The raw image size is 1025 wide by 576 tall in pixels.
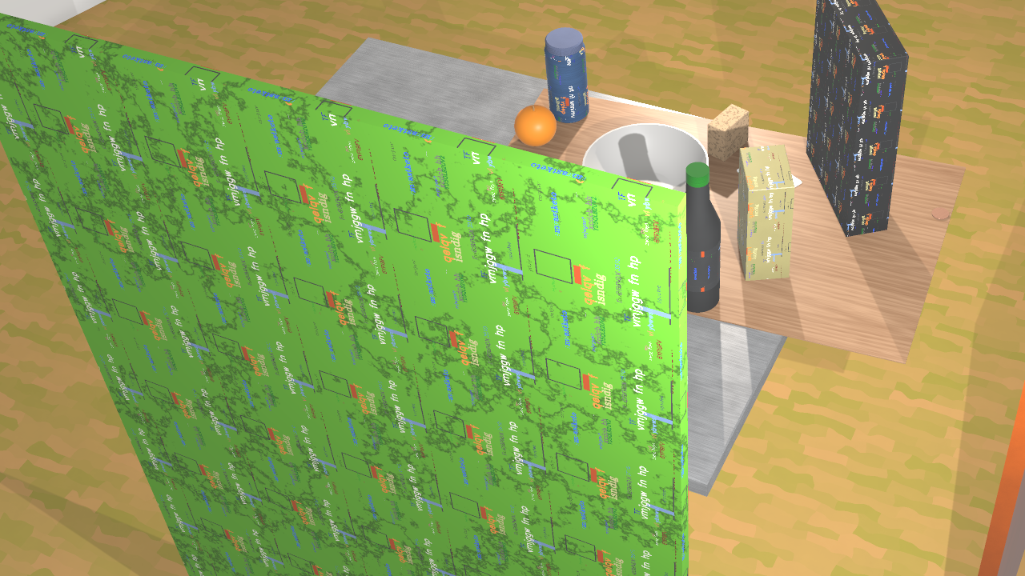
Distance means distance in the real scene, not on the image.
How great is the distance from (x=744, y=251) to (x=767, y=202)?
110mm

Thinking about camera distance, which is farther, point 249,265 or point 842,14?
point 842,14

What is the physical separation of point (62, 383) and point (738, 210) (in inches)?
63.98

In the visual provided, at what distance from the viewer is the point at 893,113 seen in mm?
1933

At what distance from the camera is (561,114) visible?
2.298 m

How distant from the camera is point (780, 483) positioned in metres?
2.713

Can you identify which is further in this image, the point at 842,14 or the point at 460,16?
the point at 460,16

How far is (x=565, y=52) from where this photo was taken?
7.263 ft

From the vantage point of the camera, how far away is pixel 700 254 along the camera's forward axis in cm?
192.7

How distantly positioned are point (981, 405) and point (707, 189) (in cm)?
117.8

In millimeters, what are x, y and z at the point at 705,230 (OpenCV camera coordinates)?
(249, -75, 1903)

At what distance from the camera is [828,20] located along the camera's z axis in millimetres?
1984

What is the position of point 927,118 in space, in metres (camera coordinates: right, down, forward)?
(0.957, -0.392, 3.399)

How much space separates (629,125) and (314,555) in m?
0.802

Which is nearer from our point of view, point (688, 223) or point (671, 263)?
point (671, 263)

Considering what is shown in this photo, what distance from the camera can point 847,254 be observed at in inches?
81.01

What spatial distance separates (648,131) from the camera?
2214 mm

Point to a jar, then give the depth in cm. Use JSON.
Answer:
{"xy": [566, 74], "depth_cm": 224.0}

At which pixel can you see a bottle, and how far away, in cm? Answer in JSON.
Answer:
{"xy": [701, 241], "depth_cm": 191.0}
